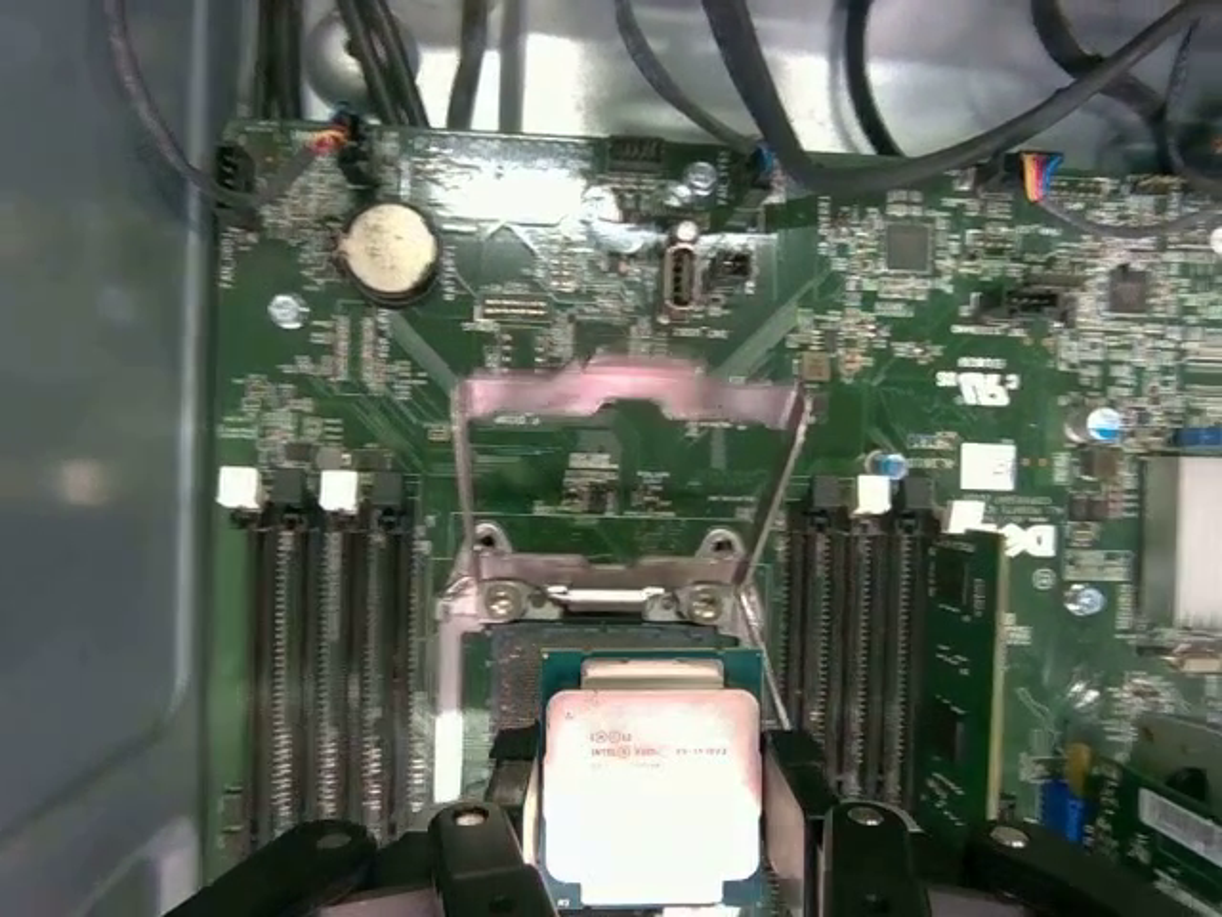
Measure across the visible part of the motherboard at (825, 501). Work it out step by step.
Real span ≈ 22.4 cm
Edges: (218, 501), (1192, 501)
Span in the image = 1192 - 218 = 974 px
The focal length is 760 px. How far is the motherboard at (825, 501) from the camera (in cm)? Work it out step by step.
Distance = focal length × real span / span in the image = 760 × 22.4 / 974 = 17.5 cm
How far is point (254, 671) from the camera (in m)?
0.172
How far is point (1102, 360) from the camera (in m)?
0.189
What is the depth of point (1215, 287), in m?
0.191
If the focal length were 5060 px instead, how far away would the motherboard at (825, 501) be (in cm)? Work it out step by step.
Distance = focal length × real span / span in the image = 5060 × 22.4 / 974 = 116.4 cm
